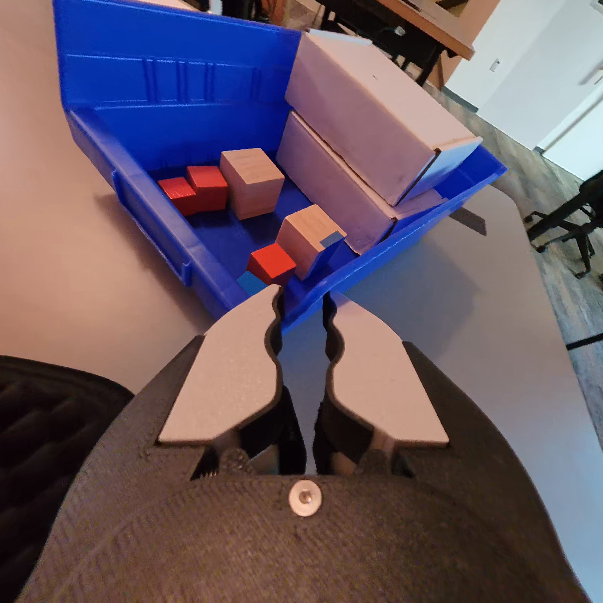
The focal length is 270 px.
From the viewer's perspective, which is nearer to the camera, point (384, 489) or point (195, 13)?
point (384, 489)

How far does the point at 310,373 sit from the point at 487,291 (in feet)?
0.88

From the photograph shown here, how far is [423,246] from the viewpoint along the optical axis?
1.097ft

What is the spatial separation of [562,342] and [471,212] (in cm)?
22.2

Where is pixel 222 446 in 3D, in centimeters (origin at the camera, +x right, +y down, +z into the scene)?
(-1.8, 3.4, 6.2)

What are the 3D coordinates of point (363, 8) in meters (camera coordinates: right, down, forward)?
(0.271, -1.265, 1.224)

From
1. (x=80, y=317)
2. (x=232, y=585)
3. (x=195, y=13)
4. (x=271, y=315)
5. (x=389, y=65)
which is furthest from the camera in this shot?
(x=389, y=65)

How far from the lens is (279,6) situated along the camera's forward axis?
2003mm

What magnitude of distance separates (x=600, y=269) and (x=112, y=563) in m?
3.66

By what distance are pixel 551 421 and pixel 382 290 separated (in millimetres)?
203

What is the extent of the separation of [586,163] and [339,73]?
547.8cm

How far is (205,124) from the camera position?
0.24 m

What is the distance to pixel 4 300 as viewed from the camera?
156mm

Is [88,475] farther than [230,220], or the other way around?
[230,220]

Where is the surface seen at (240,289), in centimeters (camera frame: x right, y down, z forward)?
(-3.4, -0.6, 15.3)

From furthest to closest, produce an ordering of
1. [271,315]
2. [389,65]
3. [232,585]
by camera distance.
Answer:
[389,65], [271,315], [232,585]

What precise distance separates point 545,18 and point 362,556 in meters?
4.93

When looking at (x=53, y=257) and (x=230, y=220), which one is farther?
(x=230, y=220)

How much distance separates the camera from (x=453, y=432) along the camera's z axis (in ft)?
0.21

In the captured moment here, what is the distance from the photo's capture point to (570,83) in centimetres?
321.3

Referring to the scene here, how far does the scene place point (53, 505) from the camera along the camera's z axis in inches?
4.23

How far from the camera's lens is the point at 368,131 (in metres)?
0.23

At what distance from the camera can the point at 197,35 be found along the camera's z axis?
0.20 metres
